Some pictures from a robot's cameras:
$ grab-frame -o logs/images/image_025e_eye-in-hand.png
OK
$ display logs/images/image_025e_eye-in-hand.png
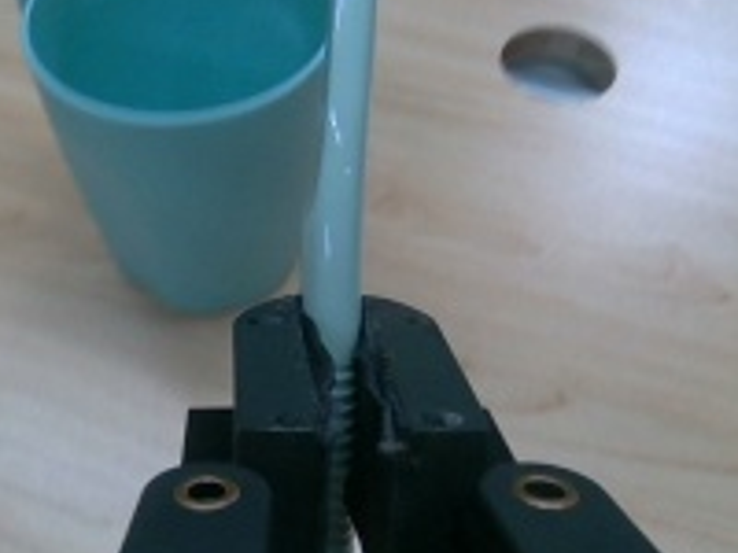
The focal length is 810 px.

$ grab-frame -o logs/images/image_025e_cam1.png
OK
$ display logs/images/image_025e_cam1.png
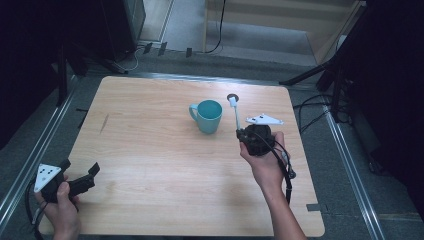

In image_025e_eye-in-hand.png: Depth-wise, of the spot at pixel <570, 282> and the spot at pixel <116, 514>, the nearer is the spot at pixel <116, 514>.
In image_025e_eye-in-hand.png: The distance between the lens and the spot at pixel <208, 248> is 24.3 centimetres.
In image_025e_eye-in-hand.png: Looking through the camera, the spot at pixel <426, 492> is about 7.6 centimetres away.
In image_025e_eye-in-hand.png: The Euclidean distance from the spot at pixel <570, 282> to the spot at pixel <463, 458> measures 23.2 centimetres.
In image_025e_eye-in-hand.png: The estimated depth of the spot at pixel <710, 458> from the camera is 26.3 centimetres.
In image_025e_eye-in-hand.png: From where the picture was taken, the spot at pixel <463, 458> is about 7.6 centimetres away.
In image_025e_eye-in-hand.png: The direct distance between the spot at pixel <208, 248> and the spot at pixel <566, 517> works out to 18.8 centimetres.
